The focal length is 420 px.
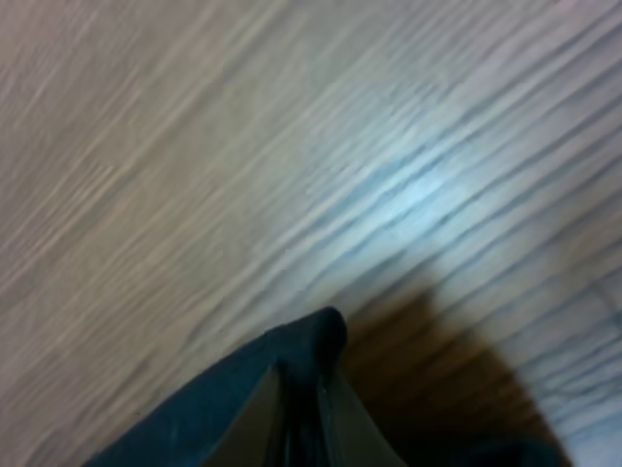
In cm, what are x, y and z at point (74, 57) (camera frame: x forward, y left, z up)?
(23.5, 13.5, 10.0)

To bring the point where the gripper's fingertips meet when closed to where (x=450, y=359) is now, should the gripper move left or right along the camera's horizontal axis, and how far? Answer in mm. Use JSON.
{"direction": "right", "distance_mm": 56}

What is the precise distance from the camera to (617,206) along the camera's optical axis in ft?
0.46

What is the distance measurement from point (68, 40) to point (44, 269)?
0.445 ft

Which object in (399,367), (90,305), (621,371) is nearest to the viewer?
(621,371)

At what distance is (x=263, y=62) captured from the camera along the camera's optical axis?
189 mm

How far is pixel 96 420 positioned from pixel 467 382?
20.8 cm

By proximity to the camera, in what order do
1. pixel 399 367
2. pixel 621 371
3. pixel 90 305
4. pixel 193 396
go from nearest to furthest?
pixel 621 371, pixel 399 367, pixel 193 396, pixel 90 305

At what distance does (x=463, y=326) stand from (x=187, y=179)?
143 millimetres

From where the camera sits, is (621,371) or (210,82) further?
(210,82)

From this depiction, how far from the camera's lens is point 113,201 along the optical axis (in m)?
0.23

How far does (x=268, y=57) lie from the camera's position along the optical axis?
0.19 meters

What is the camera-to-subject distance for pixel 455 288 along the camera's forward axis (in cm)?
16.2

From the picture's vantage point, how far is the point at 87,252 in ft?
0.78

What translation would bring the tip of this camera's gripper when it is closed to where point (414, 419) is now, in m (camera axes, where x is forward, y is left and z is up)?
(0.075, -0.044, -0.041)

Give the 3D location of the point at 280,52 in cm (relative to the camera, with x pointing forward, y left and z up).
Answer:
(18.5, 1.4, 8.0)

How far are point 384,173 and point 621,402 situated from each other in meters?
0.11

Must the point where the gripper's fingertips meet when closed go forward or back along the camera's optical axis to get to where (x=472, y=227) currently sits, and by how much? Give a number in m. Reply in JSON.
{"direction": "forward", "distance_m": 0.063}

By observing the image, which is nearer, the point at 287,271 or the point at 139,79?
the point at 287,271

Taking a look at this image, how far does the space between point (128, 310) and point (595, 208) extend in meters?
0.22

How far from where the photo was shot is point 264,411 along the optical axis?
0.07m

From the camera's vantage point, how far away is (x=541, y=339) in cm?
15.1

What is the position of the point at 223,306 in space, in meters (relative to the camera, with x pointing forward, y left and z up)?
(0.203, 0.043, -0.035)

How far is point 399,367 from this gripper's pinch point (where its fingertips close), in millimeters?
88

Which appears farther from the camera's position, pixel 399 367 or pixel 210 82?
pixel 210 82

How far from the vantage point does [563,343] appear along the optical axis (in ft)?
0.49

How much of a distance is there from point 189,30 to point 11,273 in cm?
19.4
